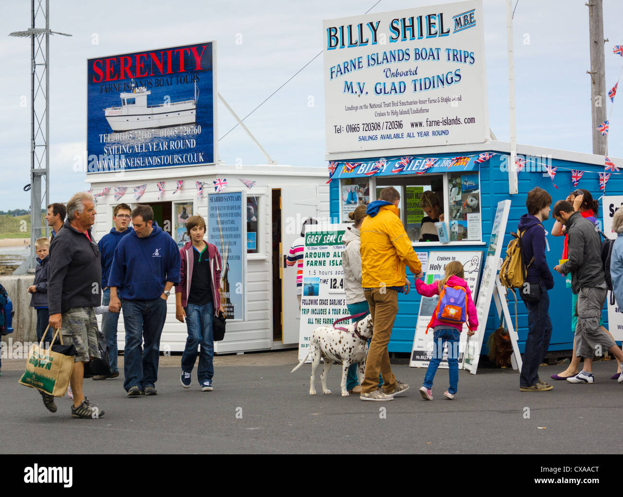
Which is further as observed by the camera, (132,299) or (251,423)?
(132,299)

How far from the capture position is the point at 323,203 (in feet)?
47.6

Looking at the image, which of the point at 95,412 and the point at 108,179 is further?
the point at 108,179

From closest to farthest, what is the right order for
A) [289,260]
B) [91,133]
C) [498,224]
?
[498,224], [289,260], [91,133]

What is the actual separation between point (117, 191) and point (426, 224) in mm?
5924

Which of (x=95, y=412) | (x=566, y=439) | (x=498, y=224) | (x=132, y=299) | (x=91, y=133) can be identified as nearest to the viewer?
(x=566, y=439)

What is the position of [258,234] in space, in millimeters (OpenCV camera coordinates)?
(-901, -242, 13805)

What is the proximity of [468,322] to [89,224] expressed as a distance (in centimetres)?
378

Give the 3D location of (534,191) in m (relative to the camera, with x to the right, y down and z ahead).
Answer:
(2.40, -0.62, 8.84)

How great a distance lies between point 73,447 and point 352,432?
2159 millimetres

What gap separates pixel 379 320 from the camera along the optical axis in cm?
802

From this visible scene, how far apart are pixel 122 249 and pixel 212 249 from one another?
1.04m

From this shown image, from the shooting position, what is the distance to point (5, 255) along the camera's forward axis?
2603cm

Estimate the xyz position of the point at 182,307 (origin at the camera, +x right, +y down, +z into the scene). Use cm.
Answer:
(-147, 67, 935)

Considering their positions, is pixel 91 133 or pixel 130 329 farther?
pixel 91 133

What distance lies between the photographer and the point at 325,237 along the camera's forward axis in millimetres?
11672

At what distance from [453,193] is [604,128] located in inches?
188

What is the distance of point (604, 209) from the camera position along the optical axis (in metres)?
11.4

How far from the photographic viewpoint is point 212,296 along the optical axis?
369 inches

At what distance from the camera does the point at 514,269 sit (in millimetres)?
8688

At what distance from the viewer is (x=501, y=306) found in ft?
34.5

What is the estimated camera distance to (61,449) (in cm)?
605

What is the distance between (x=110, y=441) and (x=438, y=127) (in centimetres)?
678
